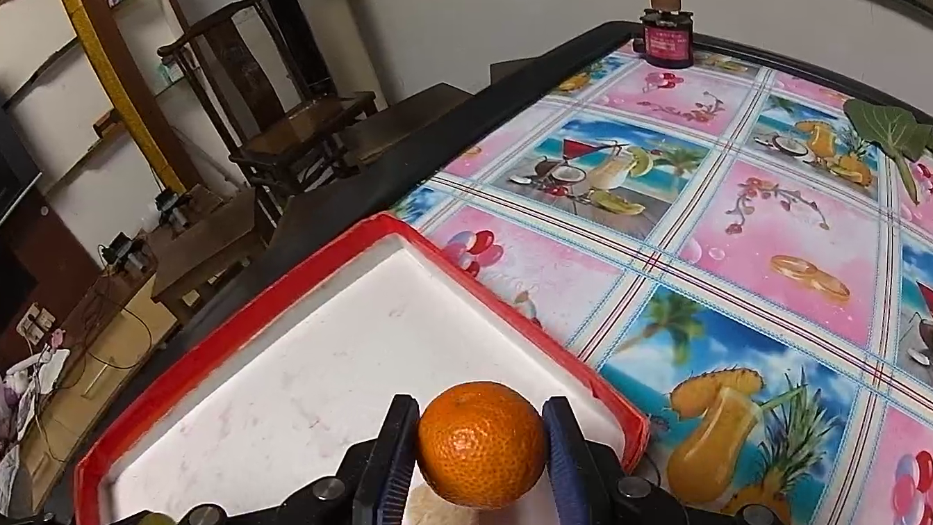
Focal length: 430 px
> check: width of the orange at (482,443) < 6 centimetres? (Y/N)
Y
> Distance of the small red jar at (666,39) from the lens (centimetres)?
About 36.2 centimetres
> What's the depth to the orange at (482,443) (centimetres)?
About 9.9 centimetres
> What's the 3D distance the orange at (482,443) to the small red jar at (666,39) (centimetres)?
About 45.3 centimetres
